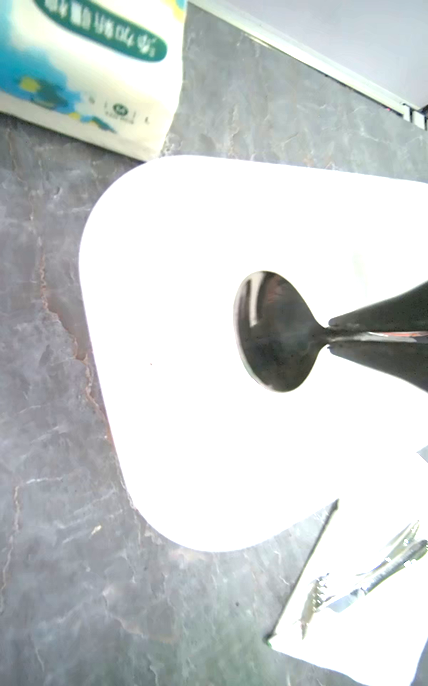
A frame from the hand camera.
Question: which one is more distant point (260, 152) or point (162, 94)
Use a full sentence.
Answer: Between point (260, 152) and point (162, 94), the object deeper in the scene is point (260, 152).

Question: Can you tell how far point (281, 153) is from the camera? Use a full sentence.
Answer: The camera sees point (281, 153) at a depth of 19.9 centimeters.

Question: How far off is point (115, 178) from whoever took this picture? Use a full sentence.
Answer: Relative to the camera, point (115, 178) sits at a depth of 14.6 centimeters.

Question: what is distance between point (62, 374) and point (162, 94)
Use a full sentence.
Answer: The segment joining point (62, 374) and point (162, 94) has a length of 14.4 centimeters.

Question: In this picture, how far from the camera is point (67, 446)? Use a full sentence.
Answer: In camera coordinates, point (67, 446) has a depth of 13.6 centimeters.

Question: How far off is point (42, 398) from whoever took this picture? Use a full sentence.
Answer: The depth of point (42, 398) is 13.2 centimeters.

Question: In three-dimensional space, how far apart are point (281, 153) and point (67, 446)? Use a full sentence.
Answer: The distance separating point (281, 153) and point (67, 446) is roughly 26.0 centimeters.

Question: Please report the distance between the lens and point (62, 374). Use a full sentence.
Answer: The depth of point (62, 374) is 13.5 centimeters.

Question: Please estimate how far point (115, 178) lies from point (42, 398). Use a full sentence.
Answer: The distance of point (115, 178) from point (42, 398) is about 13.5 centimeters.

